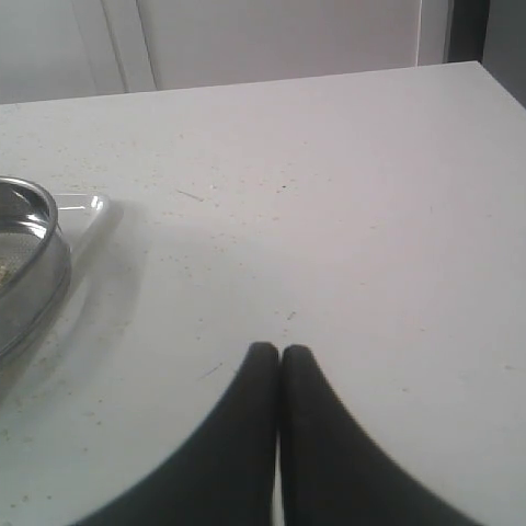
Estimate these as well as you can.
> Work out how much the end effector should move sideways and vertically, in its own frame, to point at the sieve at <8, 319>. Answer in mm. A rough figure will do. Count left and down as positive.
[+152, +78]
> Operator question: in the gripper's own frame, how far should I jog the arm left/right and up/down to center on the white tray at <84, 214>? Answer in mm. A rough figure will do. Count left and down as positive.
[+164, +70]
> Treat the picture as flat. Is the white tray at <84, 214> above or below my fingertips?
above
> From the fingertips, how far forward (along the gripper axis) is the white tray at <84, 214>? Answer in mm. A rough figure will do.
346
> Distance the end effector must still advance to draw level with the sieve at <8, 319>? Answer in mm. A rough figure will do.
175
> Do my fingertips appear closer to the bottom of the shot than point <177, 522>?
no
